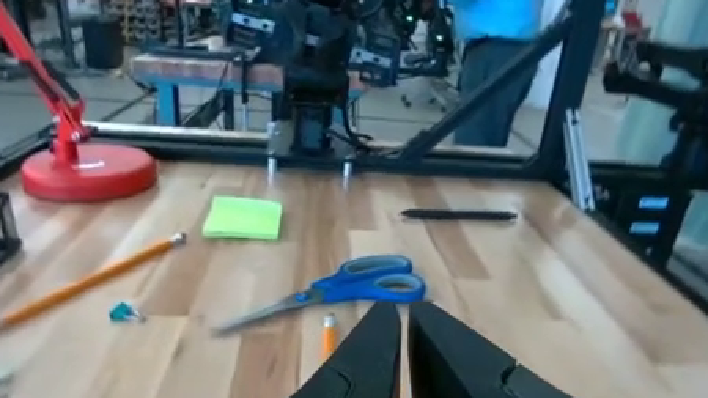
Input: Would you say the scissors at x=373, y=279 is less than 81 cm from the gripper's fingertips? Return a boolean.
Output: true
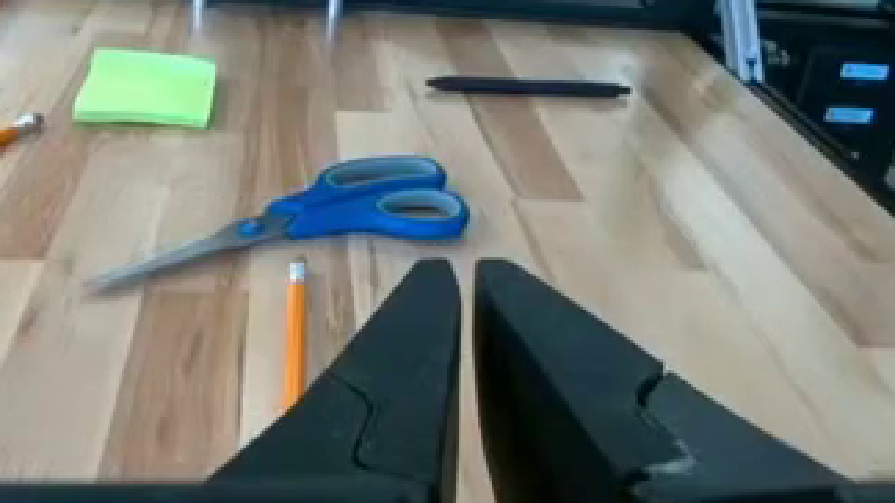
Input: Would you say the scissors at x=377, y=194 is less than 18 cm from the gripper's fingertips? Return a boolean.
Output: false
